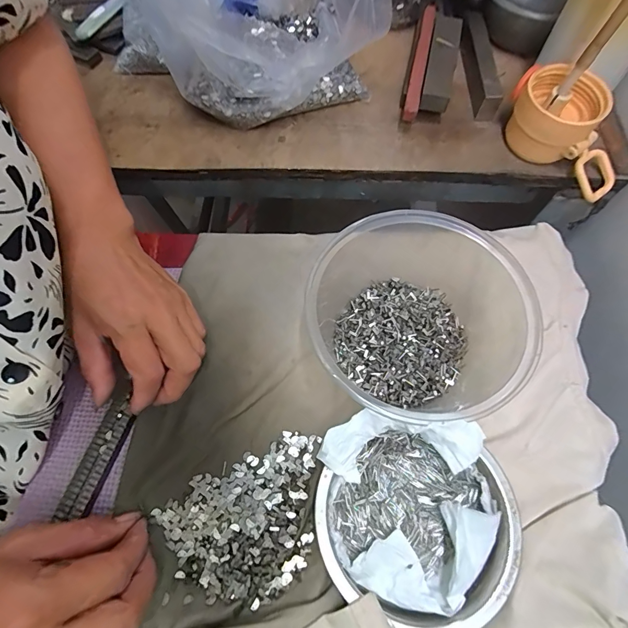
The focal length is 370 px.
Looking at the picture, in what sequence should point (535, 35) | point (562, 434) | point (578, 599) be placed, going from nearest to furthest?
point (578, 599)
point (562, 434)
point (535, 35)

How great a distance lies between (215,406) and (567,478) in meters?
0.254

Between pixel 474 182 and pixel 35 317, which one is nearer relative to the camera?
pixel 35 317

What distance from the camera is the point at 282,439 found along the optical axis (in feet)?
0.875

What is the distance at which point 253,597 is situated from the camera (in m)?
0.228

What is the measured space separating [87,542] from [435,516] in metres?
0.213

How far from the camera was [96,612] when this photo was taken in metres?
0.188

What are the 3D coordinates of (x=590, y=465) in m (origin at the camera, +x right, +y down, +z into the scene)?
(0.196, 0.108, 0.266)

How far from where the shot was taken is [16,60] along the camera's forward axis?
251mm

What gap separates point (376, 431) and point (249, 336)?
122mm

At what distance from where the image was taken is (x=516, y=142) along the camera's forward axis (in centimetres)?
32.8

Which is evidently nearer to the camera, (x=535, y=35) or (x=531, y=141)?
(x=531, y=141)

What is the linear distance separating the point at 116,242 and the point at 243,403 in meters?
0.146

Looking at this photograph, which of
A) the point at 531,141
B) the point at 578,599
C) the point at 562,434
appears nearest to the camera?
the point at 578,599

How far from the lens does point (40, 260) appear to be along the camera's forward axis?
208 mm

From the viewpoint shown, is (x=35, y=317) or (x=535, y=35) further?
(x=535, y=35)

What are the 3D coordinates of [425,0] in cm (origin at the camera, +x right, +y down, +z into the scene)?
(11.0, -30.9, 36.9)

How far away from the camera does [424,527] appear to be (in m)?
0.248

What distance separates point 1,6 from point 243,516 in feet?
1.119

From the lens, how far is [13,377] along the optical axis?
210 millimetres

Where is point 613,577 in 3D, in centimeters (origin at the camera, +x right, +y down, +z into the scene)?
(18.1, 15.9, 22.7)

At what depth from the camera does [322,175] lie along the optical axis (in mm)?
337

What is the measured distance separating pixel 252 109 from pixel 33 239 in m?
0.218
